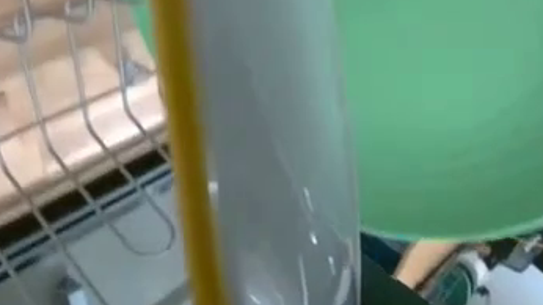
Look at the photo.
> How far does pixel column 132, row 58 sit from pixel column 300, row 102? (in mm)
285mm or so.
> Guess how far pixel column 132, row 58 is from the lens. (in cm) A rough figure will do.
33cm or so.
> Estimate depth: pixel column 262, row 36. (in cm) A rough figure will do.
The depth is 6cm.
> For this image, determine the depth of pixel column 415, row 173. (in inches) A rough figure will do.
About 9in.
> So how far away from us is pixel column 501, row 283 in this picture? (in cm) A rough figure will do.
I'd say 380cm.
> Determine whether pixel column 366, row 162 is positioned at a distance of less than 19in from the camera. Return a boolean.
true
